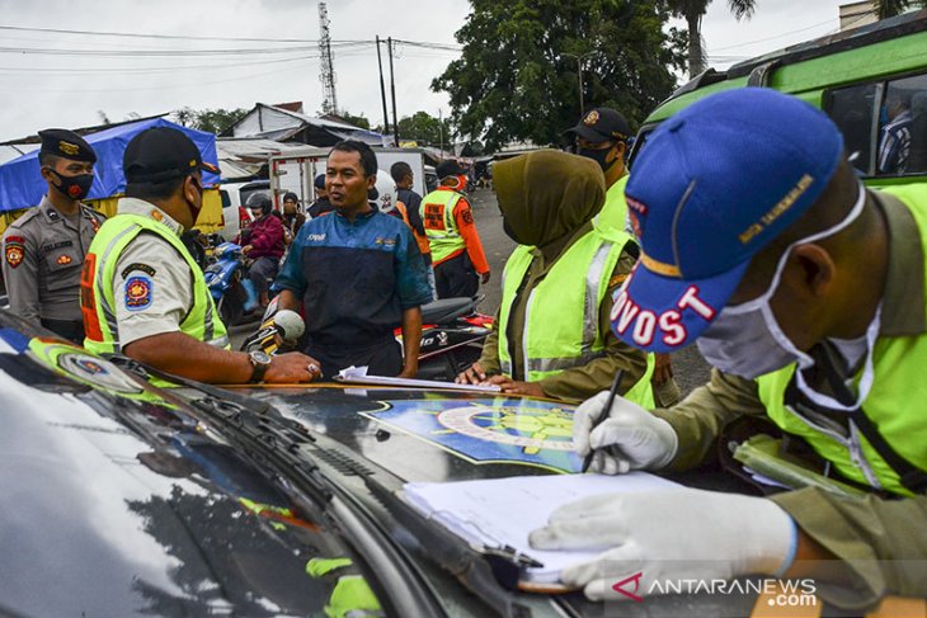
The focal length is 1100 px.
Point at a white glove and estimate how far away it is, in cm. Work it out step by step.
Position in the image: (669, 539)
Edge pixels: (532, 545), (796, 534)
Size in the image = √((796 − 532)² + (545 − 534)²) = 264 px
Real size ≈ 21.1 cm
Distance = focal length × real size ÷ size in the image = 1100 × 21.1 ÷ 264 = 87.9 cm
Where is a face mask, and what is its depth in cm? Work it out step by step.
Position in the image: (758, 325)
Edge pixels: (723, 371), (862, 188)
Size in the image = √((862 − 723)² + (371 − 188)²) = 230 px
Real size ≈ 20.3 cm
Distance = focal length × real size ÷ size in the image = 1100 × 20.3 ÷ 230 = 97.1 cm
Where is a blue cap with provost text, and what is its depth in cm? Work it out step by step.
Position in the image: (716, 204)
Edge pixels: (625, 339), (790, 98)
Size in the image = √((790 − 625)² + (339 − 98)²) = 292 px
Real size ≈ 24.1 cm
Distance = focal length × real size ÷ size in the image = 1100 × 24.1 ÷ 292 = 90.8 cm
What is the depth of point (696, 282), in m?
0.93
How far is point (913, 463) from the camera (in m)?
0.93
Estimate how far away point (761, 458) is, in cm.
105.4
